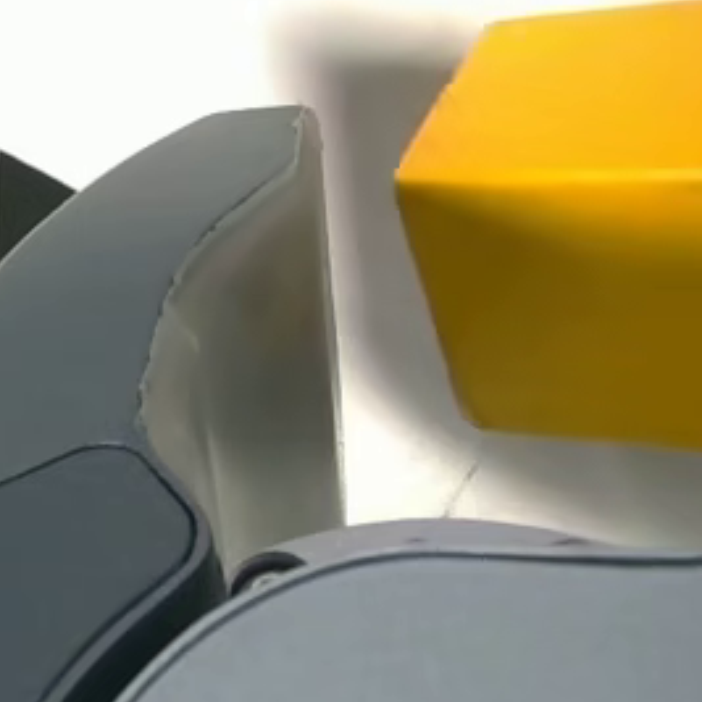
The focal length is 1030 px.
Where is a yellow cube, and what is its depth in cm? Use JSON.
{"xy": [606, 182], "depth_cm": 10.4}
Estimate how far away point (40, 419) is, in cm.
7.8
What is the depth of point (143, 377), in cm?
8.0
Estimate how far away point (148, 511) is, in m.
0.070
